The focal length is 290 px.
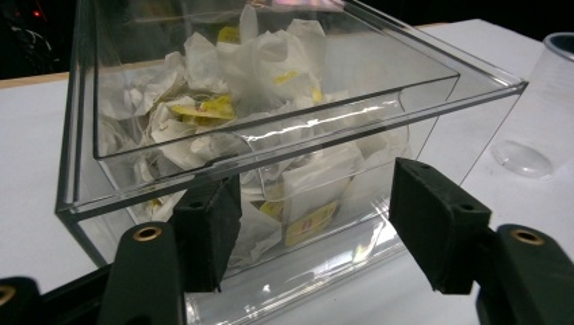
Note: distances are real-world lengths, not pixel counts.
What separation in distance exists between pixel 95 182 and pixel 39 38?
1.741 meters

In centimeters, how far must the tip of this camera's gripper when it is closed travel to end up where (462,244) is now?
5.6

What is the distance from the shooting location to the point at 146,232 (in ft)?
0.210

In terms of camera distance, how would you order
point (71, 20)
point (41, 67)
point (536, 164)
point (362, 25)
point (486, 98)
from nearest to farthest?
1. point (486, 98)
2. point (362, 25)
3. point (536, 164)
4. point (41, 67)
5. point (71, 20)

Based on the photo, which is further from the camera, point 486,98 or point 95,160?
point 486,98

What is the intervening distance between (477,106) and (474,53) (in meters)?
0.399

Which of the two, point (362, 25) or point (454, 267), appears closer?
point (454, 267)

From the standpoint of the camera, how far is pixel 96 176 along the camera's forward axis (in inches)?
2.99

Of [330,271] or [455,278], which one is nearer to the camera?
[455,278]

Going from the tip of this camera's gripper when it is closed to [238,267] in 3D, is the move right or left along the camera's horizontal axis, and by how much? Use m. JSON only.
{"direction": "left", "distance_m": 0.037}

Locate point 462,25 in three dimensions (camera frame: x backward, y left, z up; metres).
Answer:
(-0.517, -0.311, 0.244)

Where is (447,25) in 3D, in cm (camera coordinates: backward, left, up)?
(-51.2, -28.2, 24.2)

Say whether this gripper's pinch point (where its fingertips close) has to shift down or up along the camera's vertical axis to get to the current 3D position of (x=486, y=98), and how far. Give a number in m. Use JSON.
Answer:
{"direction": "up", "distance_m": 0.031}

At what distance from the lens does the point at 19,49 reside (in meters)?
1.068

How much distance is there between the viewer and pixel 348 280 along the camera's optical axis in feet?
0.555

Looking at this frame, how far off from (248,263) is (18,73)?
1.377 meters

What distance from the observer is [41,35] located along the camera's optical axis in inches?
52.43

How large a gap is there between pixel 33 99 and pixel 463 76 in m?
0.357

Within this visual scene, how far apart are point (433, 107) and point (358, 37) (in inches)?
4.48

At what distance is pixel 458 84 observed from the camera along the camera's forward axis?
12.6 cm

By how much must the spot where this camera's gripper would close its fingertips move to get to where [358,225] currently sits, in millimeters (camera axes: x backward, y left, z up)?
(-83, -38, -35)

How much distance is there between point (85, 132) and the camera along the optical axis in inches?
3.23

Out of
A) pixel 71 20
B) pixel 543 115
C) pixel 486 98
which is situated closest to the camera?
pixel 486 98

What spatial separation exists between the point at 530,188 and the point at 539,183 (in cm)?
1.3

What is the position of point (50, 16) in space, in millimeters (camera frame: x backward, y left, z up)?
(-1437, 1164, 718)

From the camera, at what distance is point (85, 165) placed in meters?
0.073

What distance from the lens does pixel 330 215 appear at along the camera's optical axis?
0.543 feet
